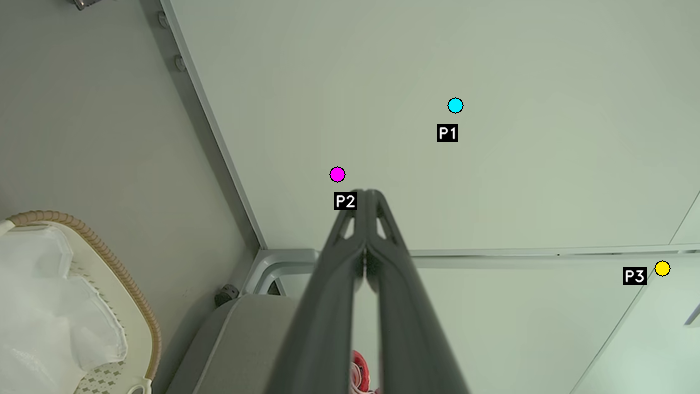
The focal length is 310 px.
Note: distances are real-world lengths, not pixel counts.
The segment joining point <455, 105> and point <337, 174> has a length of 0.316 metres.
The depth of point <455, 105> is 0.650 metres.
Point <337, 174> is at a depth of 0.771 metres.
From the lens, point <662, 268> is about 0.756 metres away.
